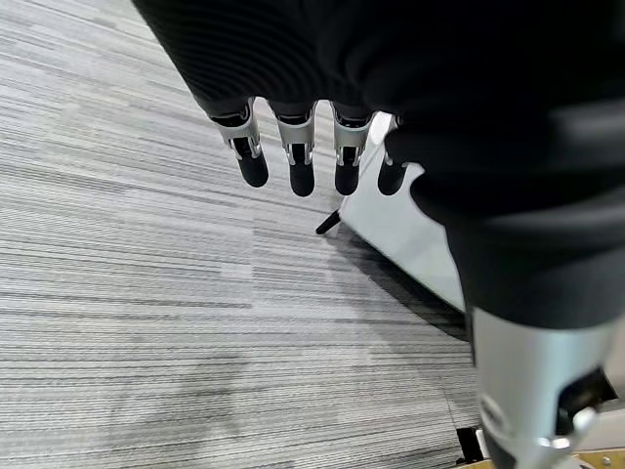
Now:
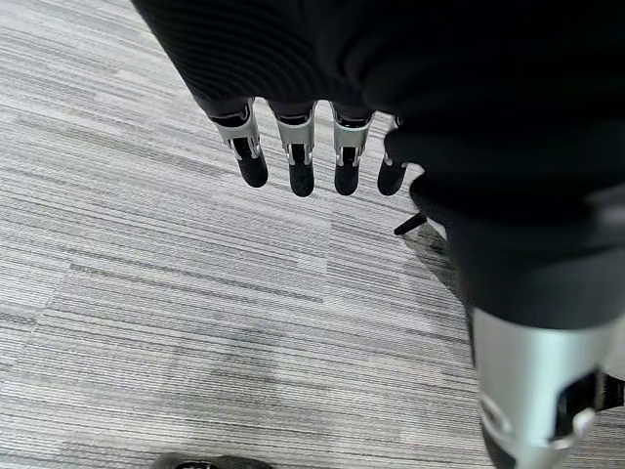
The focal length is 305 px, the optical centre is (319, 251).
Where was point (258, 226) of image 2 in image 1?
[174, 240]
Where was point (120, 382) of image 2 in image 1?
[30, 425]
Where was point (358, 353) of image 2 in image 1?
[292, 349]
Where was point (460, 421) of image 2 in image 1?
[389, 393]
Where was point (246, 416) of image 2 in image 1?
[181, 434]
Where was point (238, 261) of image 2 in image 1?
[155, 279]
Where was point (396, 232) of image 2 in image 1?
[318, 231]
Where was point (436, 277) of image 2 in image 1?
[357, 268]
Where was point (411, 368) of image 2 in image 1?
[342, 354]
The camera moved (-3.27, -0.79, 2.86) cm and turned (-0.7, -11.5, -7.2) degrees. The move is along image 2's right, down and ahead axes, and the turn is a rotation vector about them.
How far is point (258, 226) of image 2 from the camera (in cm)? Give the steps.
Match in image 1: (174, 240)
Lens distortion: small
Corrected for the turn = (174, 240) rotated by (0.7, 11.5, 7.2) degrees = (246, 224)
Shift in x = 246 - 258 = -12 px
Pixels from centre = 246 - 319 = -73 px
Depth = (focal length * move right - pixels from centre * move ahead) / shift = (305 * (-3.27) - (-73) * 2.86) / (-12) = (-997.35 - (-208.78)) / (-12) = -788.57 / (-12) = 65.7 cm
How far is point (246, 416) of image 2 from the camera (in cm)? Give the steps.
Match in image 1: (181, 434)
Lens distortion: small
Corrected for the turn = (181, 434) rotated by (0.7, 11.5, 7.2) degrees = (231, 403)
Shift in x = 231 - 246 = -15 px
Pixels from centre = 231 - 319 = -88 px
Depth = (focal length * move right - pixels from centre * move ahead) / shift = (305 * (-3.27) - (-88) * 2.86) / (-15) = (-997.35 - (-251.68)) / (-15) = -745.67 / (-15) = 49.7 cm
